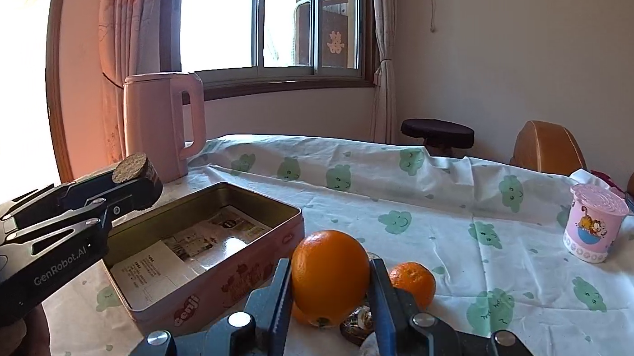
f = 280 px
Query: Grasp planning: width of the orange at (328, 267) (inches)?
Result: The orange at (328, 267): about 1.1 inches.
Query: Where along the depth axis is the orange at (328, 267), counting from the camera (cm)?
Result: Maybe 9.8 centimetres.
